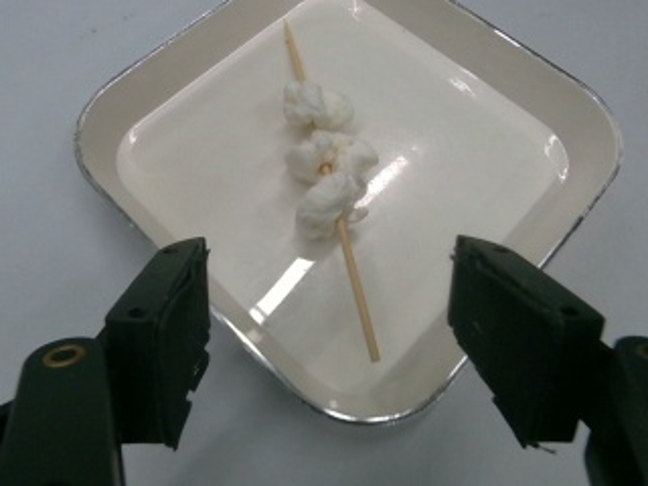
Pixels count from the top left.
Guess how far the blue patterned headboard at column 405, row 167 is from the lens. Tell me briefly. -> I can't spot any blue patterned headboard.
